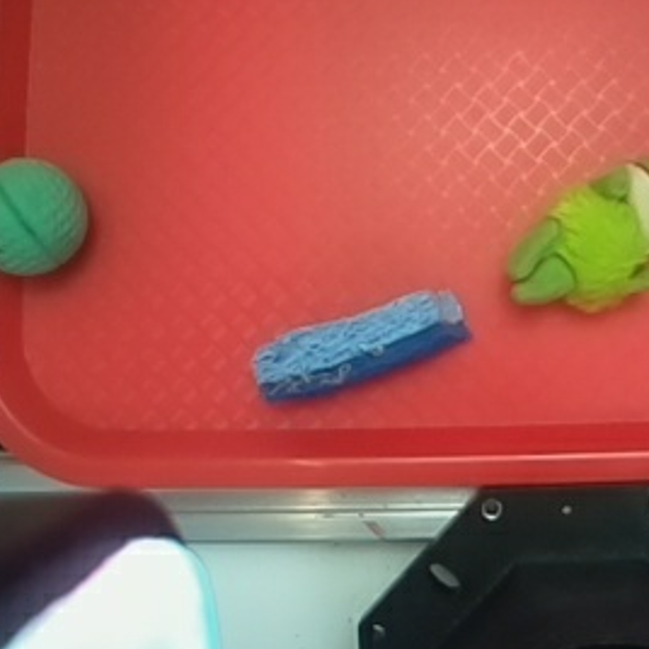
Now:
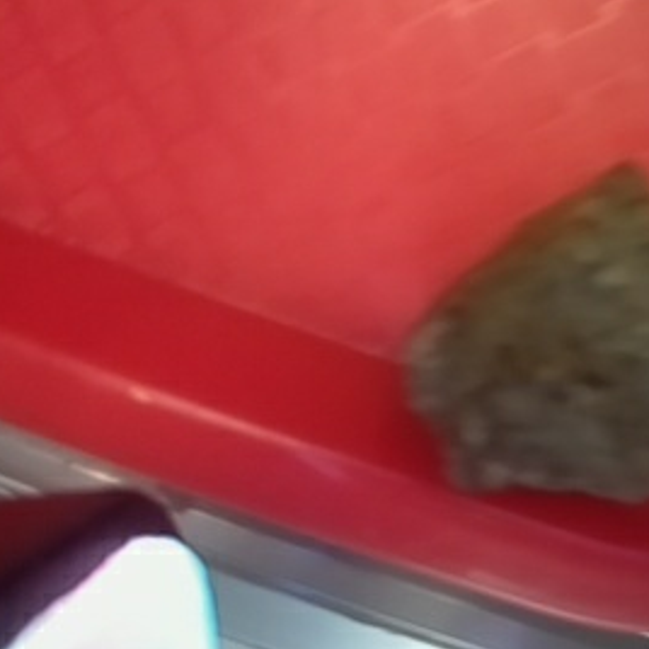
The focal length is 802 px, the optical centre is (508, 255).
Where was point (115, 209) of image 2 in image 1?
out of view
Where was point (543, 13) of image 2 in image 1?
out of view
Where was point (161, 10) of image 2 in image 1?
out of view
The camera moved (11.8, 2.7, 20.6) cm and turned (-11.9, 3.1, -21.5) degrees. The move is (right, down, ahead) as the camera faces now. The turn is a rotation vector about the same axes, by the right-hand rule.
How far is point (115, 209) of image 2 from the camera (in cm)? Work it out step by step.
Match in image 1: out of view, so can't triangulate
Depth by eye ≈ 10.5 cm
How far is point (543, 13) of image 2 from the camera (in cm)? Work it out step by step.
Match in image 1: out of view, so can't triangulate
Depth by eye ≈ 10.3 cm
